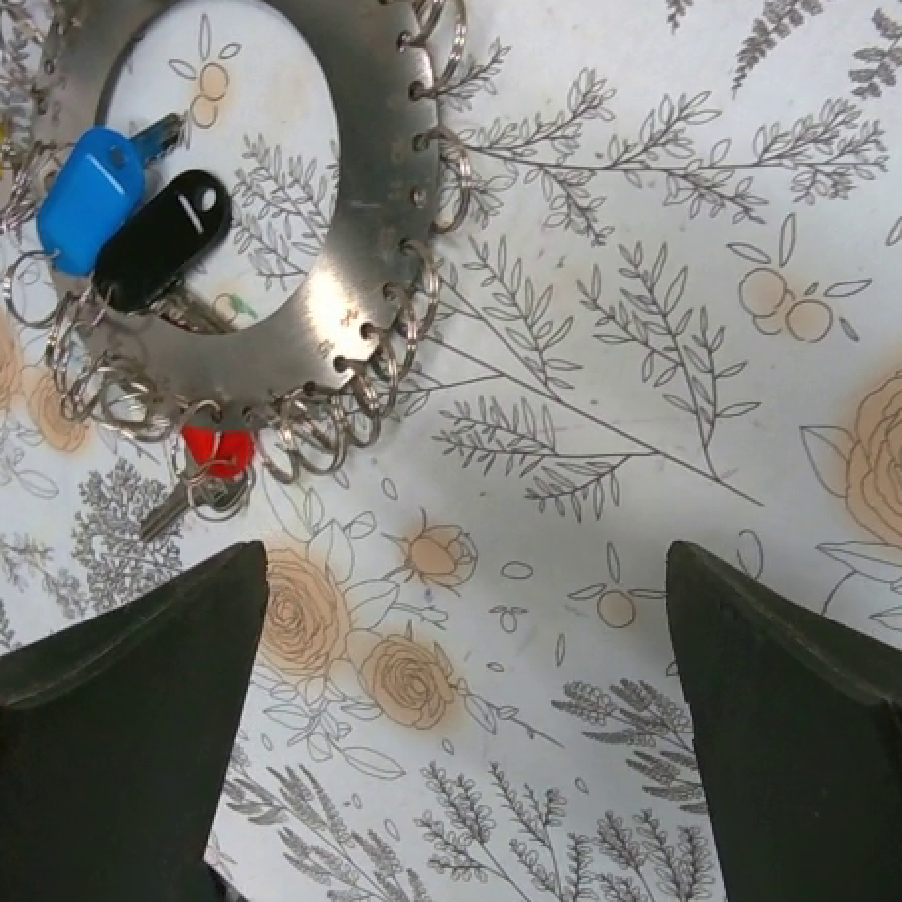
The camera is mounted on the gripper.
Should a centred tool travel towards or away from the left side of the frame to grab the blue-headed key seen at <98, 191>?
towards

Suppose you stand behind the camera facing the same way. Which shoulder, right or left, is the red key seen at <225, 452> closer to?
left

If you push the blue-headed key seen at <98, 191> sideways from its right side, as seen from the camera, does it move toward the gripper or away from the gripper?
away from the gripper

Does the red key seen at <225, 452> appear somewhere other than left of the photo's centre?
no

